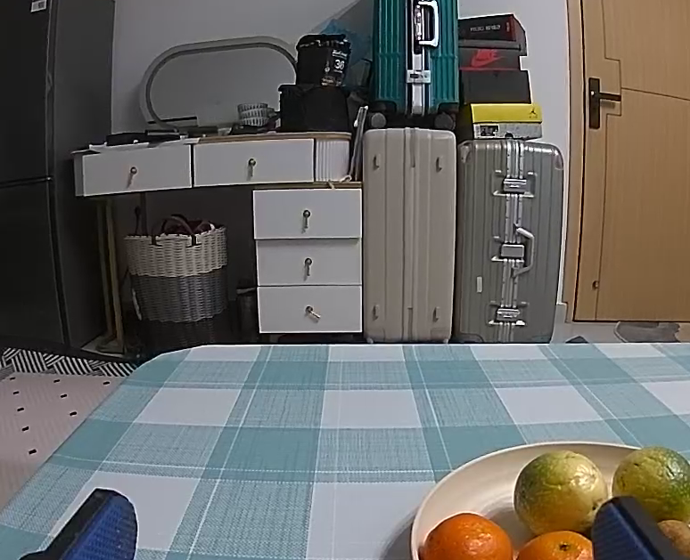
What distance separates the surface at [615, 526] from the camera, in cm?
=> Somewhere near 9.2 centimetres.
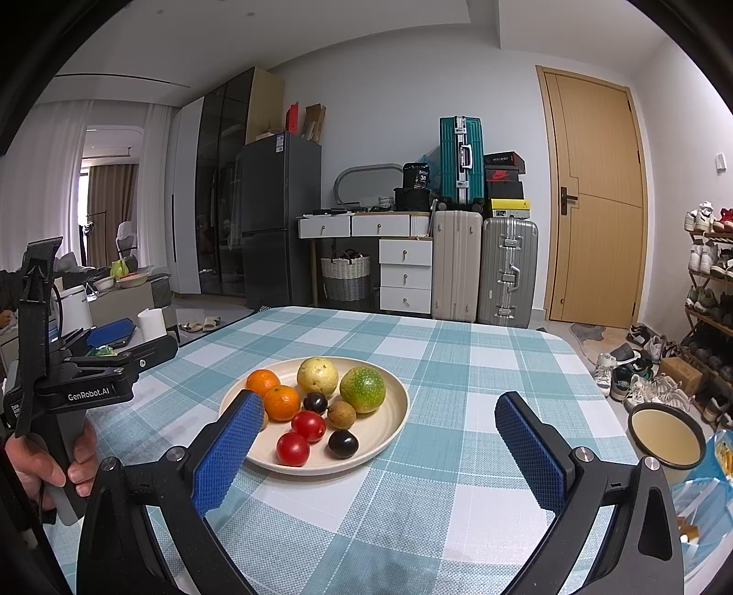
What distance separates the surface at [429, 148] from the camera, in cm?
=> Somewhere near 188.1 centimetres.
